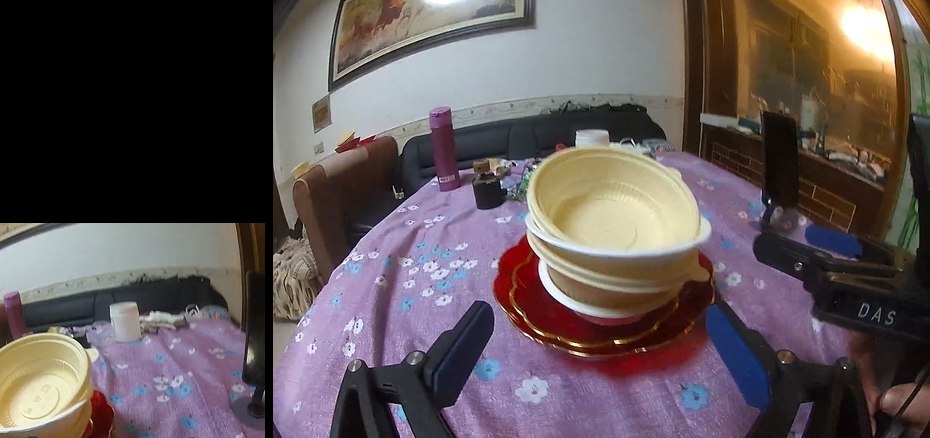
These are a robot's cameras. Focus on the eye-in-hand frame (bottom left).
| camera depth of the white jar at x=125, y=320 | 23.0 inches |
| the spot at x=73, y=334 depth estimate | 21.7 inches |
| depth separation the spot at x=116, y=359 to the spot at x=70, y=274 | 52.1 inches |
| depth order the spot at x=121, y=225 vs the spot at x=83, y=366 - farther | the spot at x=121, y=225 |
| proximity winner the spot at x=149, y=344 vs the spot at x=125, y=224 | the spot at x=149, y=344 |
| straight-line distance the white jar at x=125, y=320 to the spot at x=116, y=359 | 5.6 inches |
